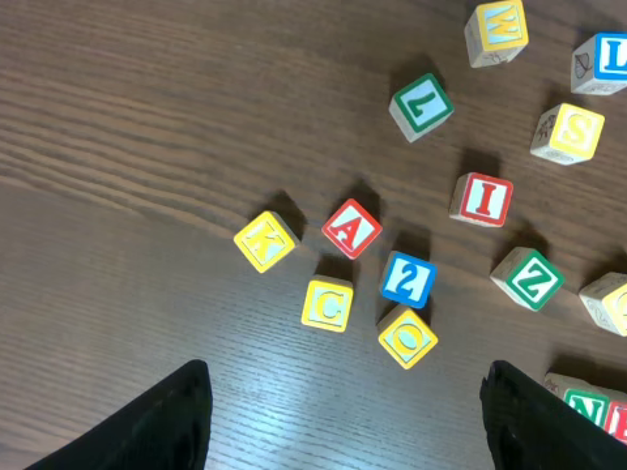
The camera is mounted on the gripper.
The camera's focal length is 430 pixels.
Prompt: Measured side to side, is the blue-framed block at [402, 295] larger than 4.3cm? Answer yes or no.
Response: No.

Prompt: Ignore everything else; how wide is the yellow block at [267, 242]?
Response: 3.2cm.

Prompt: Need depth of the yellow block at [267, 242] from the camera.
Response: 27.6cm.

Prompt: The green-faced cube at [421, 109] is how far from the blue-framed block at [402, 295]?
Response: 12.1cm.

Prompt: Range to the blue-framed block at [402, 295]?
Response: 27.6cm.

